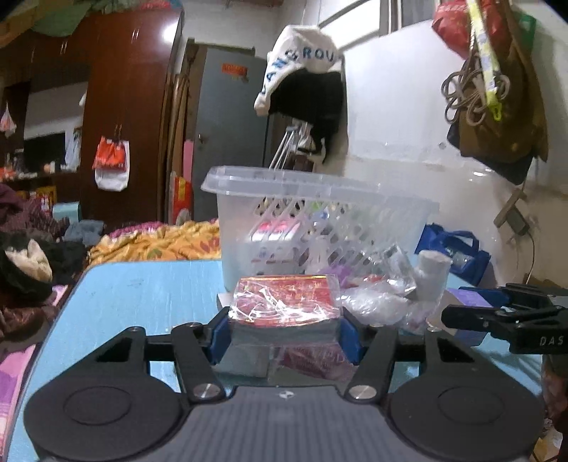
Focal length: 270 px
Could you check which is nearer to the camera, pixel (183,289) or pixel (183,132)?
Pixel (183,289).
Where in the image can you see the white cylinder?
(433,277)
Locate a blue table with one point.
(142,295)
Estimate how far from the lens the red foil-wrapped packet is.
About 0.139 m.
